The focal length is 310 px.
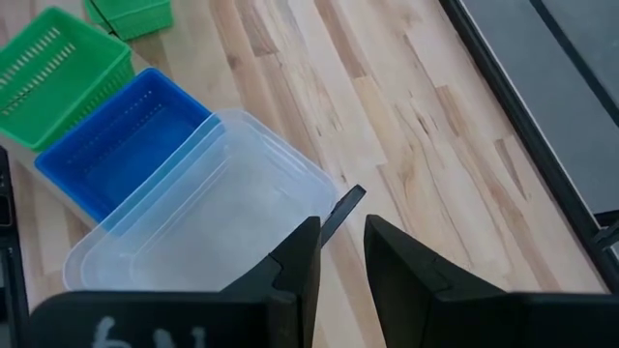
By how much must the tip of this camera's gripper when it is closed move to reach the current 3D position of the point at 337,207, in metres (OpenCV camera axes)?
(0.011, 0.008, 0.163)

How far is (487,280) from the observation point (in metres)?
0.43

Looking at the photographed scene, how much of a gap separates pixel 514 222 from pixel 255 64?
465mm

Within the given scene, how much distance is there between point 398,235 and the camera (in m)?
0.09

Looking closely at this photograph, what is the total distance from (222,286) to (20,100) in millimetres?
351

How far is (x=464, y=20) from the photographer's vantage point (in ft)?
1.83

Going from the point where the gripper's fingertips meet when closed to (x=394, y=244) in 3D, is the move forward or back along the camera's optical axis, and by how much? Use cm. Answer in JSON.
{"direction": "back", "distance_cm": 2.8}

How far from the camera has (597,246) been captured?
44.6 centimetres

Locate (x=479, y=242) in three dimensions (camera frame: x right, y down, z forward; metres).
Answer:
(0.240, 0.094, 0.450)

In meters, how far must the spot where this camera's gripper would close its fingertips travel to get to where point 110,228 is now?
0.25

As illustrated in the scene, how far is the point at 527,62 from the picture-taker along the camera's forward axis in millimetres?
1722

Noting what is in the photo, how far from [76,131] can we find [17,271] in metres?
0.21

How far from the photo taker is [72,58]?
42.1 cm

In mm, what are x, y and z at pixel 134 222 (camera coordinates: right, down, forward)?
(-166, 43, 292)

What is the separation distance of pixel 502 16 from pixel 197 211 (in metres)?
2.13

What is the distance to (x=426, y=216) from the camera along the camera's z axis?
45.4 cm

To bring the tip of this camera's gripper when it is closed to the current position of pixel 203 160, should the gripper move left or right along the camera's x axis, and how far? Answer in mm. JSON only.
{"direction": "left", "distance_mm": 123}

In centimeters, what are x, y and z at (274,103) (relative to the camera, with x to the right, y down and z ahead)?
(-5.9, -11.2, 48.5)

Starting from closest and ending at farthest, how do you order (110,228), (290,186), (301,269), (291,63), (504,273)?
1. (301,269)
2. (110,228)
3. (290,186)
4. (504,273)
5. (291,63)

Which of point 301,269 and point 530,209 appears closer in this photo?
point 301,269

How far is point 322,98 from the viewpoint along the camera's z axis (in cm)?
49.8

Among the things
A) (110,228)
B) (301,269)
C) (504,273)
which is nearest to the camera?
(301,269)

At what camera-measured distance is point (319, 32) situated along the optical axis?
536mm

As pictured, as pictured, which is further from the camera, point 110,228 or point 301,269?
point 110,228

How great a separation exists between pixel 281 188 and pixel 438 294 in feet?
1.12

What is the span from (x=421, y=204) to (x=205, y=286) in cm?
31.1
